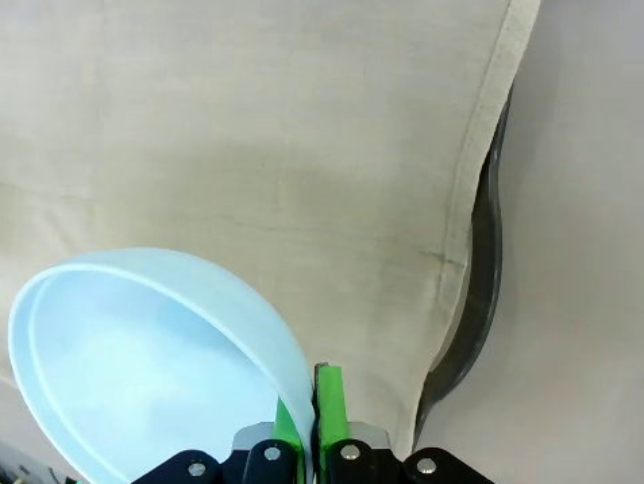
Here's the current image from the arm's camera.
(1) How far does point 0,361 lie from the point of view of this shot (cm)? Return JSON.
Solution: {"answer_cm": 31.3}
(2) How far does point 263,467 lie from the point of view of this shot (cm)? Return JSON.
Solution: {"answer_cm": 10.0}
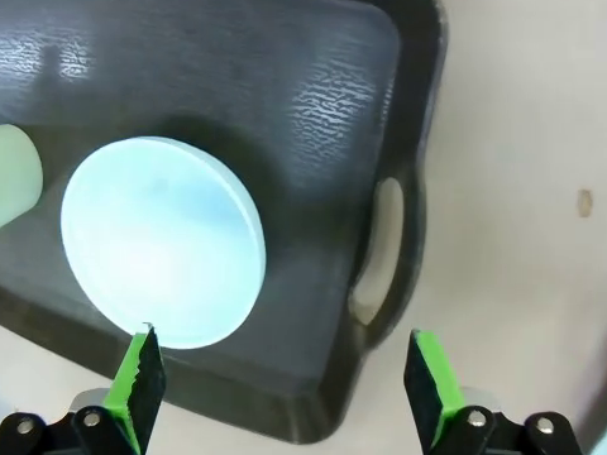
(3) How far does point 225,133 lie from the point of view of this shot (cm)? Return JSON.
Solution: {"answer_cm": 24.6}
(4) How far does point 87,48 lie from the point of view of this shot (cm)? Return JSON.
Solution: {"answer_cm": 24.4}
